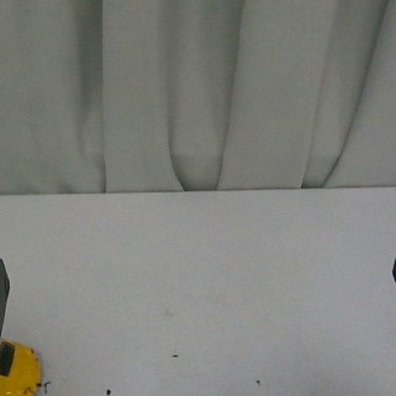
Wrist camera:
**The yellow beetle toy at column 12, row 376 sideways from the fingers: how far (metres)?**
0.095m to the left

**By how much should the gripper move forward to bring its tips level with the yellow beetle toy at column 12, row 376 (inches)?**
5.1in

